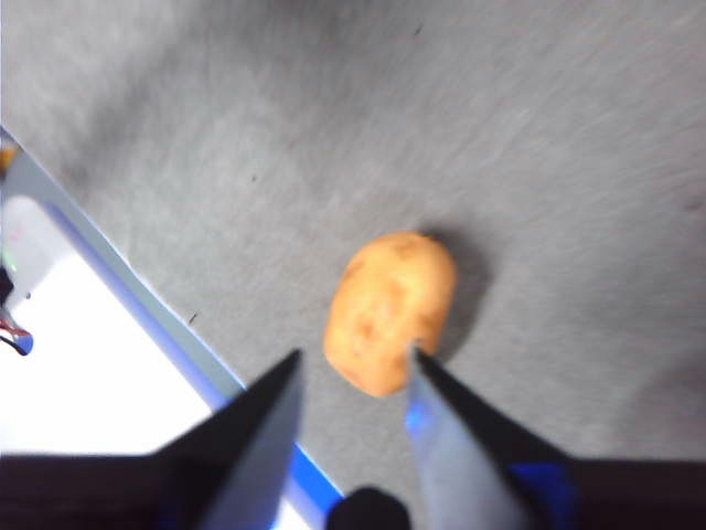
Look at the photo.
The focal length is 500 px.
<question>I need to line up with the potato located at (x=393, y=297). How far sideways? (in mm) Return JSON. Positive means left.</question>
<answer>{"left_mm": -16}</answer>
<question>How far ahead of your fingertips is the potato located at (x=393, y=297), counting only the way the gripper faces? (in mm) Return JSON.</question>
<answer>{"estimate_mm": 113}</answer>
